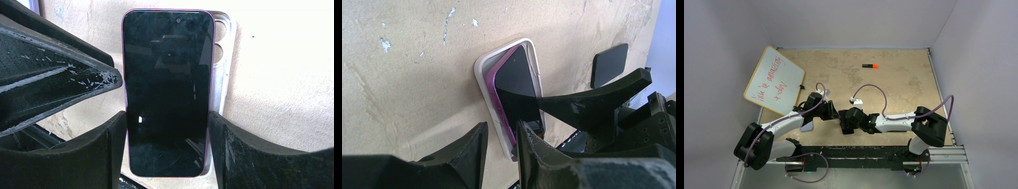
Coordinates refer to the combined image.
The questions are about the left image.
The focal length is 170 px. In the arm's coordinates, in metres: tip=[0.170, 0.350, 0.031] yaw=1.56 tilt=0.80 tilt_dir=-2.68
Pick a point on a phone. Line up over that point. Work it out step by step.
Phone: at (167, 79)
Spot straight below the gripper: (168, 114)
Gap right in the picture: about 0.002 m
Gap up in the picture: about 0.032 m
Picture right, in the arm's axes = (cos(yaw), sin(yaw)) = (cos(1.56), sin(1.56)) = (0.011, 1.000)
Picture up, in the arm's axes = (-sin(yaw), cos(yaw)) = (-1.000, 0.011)
Move = gap right * picture right + gap up * picture up = 0.002 * (0.011, 1.000) + 0.032 * (-1.000, 0.011) = (-0.032, 0.002) m
Goal = tip + move = (0.170, 0.350) + (-0.032, 0.002) = (0.138, 0.352) m
Distance to move = sqrt((-0.032)^2 + 0.002^2) = 0.032 m
Already lined up (within 0.02 m)? 0.032 >= 0.02, so no
